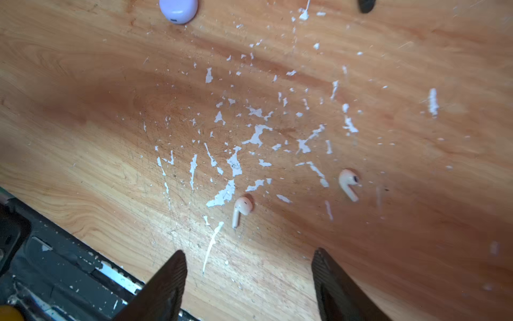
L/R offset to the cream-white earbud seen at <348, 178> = 0.10 metres to the right.
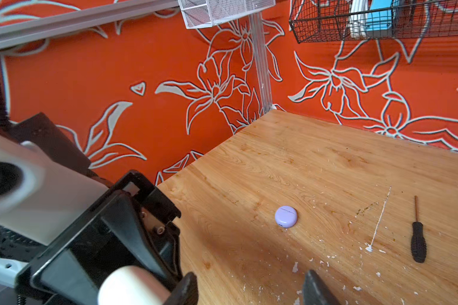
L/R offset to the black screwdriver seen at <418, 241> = 0.30 metres to the right.
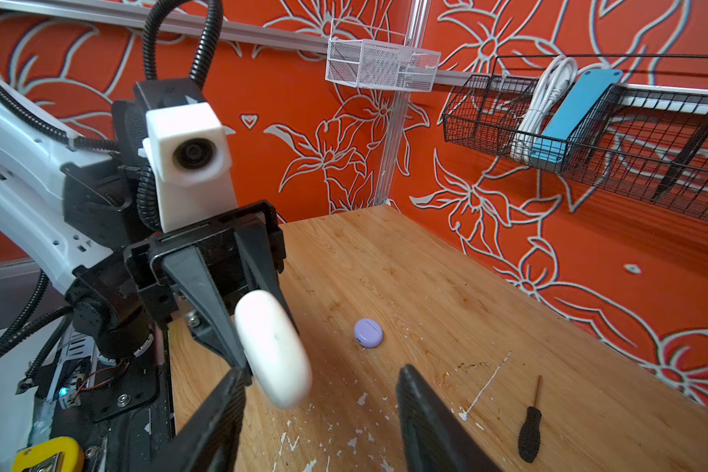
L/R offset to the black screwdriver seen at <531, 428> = 0.28 metres to the right.
